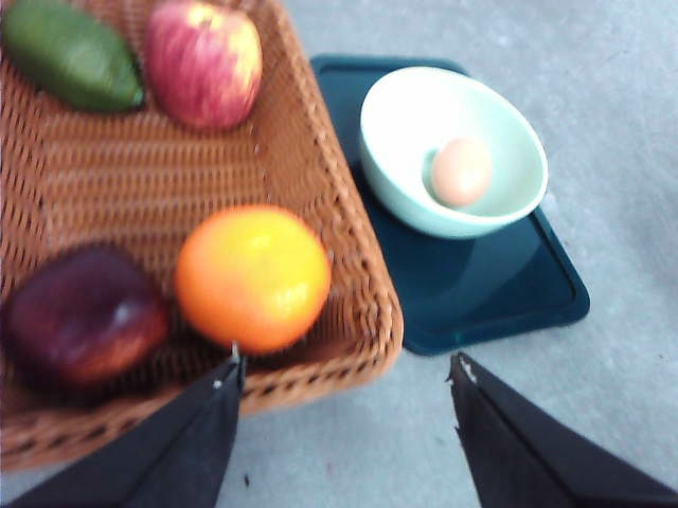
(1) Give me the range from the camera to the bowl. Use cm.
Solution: Around 37.6 cm.
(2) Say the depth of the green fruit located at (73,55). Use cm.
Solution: Around 27.2 cm.
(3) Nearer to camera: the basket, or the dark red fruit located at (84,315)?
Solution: The dark red fruit.
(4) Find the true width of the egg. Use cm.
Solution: Around 4.3 cm.
